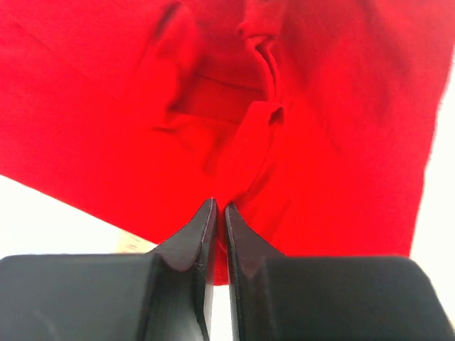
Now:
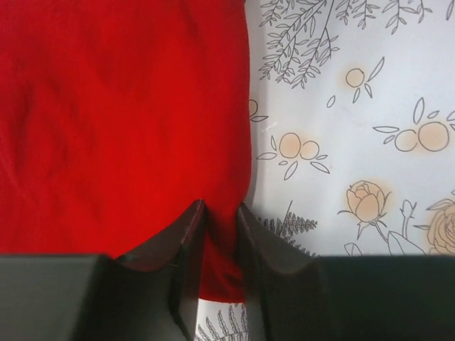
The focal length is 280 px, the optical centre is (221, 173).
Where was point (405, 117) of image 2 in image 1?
out of view
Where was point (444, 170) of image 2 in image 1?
out of view
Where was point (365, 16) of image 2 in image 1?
out of view
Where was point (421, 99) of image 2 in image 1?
out of view
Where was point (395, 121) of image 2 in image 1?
out of view
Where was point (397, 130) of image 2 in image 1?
out of view
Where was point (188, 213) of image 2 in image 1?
on the gripper
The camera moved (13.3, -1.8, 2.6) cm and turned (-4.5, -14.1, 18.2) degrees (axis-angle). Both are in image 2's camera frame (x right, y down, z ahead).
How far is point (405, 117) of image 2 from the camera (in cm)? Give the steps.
Match in image 1: out of view, so can't triangulate
Depth by eye: about 12.2 cm
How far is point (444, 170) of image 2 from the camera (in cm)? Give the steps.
Match in image 1: out of view, so can't triangulate
Depth by eye: about 11.7 cm
